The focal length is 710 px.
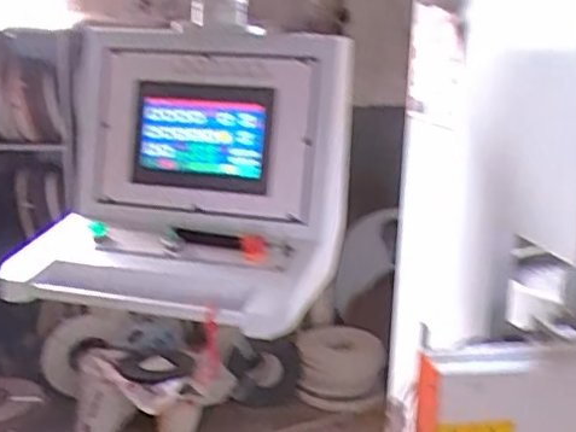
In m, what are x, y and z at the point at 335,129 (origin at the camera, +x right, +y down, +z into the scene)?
(0.081, -0.149, 1.221)

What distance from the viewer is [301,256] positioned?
1145mm

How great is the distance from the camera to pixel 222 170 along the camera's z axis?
1.256 meters

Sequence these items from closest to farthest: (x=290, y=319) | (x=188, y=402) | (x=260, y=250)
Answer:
(x=290, y=319), (x=260, y=250), (x=188, y=402)

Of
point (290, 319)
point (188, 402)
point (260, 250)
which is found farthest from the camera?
point (188, 402)

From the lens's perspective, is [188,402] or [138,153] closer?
[138,153]

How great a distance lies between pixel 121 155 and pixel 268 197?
0.945 ft

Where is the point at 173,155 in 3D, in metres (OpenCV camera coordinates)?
(-0.204, -0.108, 1.267)

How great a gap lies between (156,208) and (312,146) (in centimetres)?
30.5

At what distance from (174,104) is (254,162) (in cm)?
17.2

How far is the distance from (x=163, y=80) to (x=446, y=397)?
72.5cm

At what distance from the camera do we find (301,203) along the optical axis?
1.229 metres

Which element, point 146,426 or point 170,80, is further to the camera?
point 146,426

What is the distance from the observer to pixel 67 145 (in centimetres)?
284.4

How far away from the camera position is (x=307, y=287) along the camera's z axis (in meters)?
1.093

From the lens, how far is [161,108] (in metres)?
1.262

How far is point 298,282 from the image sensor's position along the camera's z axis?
1099mm

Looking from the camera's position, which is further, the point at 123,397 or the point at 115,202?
the point at 123,397

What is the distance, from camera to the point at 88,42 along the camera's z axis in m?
1.284

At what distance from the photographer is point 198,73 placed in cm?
122.8

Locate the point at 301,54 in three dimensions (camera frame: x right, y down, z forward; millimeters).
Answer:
(22, -270, 1185)

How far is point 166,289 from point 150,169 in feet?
0.810

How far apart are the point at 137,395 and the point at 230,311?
71.32 inches
